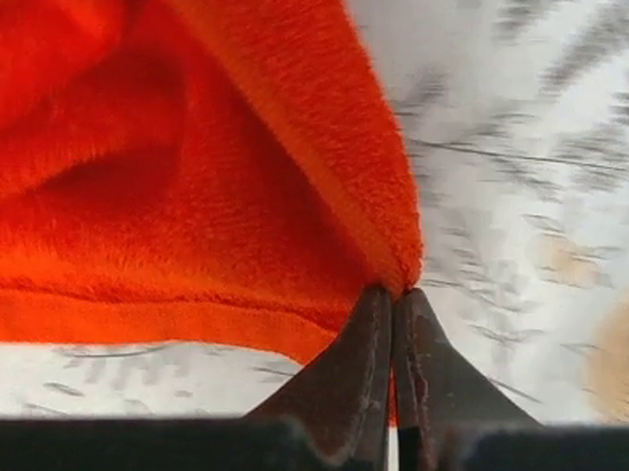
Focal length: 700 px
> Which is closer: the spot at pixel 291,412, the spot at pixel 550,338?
Going with the spot at pixel 291,412.
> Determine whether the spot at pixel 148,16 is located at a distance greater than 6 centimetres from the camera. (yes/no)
yes
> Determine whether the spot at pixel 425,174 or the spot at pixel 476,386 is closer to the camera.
Going with the spot at pixel 476,386.
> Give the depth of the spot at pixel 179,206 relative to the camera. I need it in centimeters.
I'd say 15.6 centimetres.
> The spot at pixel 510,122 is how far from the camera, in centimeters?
17.1 centimetres from the camera.
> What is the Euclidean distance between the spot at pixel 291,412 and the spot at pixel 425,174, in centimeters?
About 10.1 centimetres, straight-line.
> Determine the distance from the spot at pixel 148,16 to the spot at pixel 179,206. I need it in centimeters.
Just about 4.1 centimetres.
